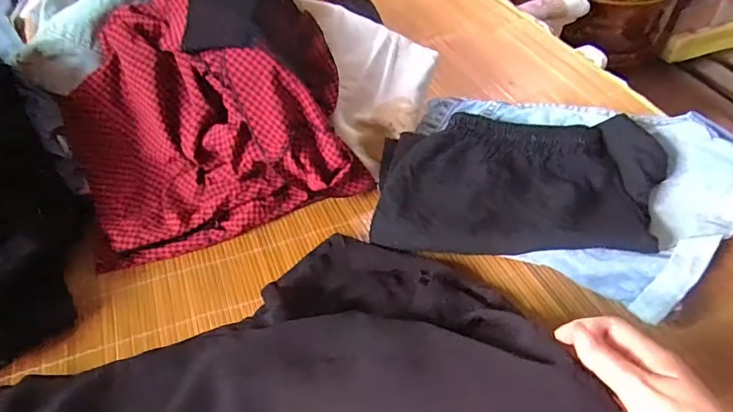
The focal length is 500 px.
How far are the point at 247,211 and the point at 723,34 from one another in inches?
64.83

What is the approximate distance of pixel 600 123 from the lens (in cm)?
56.9

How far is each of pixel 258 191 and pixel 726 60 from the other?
1687 millimetres

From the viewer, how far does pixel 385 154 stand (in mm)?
581

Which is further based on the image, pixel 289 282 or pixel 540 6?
pixel 540 6

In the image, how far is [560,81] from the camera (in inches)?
27.47

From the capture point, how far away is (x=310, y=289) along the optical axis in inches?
19.14

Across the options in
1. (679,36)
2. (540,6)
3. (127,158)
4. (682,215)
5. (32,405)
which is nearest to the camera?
(32,405)

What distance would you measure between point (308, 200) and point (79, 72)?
0.29 m

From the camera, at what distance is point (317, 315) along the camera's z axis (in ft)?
1.51

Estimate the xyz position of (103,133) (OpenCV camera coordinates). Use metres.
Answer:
(-0.298, -0.082, 0.563)

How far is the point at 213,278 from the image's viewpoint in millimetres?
519

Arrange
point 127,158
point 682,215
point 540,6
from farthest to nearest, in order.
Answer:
point 540,6
point 127,158
point 682,215

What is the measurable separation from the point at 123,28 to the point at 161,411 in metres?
0.40

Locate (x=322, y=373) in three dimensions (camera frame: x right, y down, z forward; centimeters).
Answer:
(-3.7, 13.8, 41.0)

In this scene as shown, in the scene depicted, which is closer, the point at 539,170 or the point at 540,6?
the point at 539,170

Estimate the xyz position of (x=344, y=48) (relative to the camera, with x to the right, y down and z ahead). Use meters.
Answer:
(-0.025, -0.179, 0.571)

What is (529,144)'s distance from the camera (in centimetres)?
55.5

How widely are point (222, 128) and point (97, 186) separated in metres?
0.17

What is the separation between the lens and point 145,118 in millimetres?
548

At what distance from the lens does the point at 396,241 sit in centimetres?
49.9

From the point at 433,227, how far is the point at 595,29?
3.848 feet
